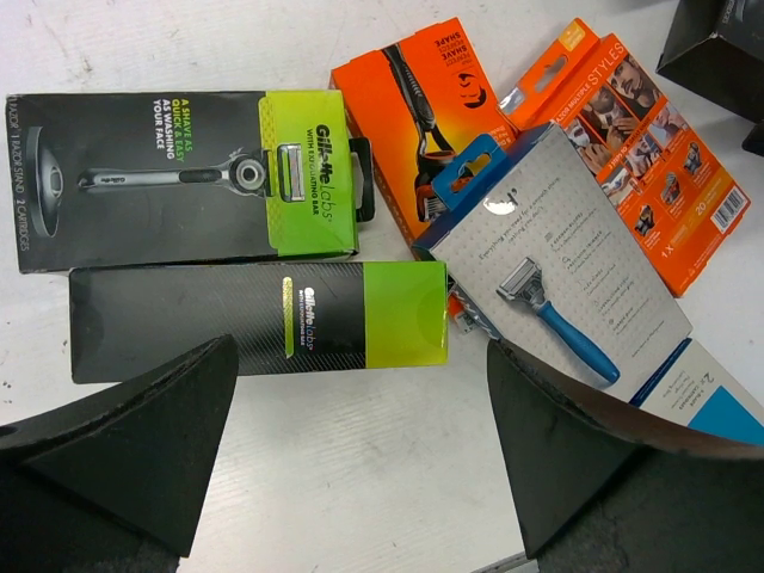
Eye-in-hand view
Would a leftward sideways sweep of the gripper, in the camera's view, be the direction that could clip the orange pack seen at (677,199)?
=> no
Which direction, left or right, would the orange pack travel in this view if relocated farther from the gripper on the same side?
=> right
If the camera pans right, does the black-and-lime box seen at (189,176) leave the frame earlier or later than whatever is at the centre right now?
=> earlier
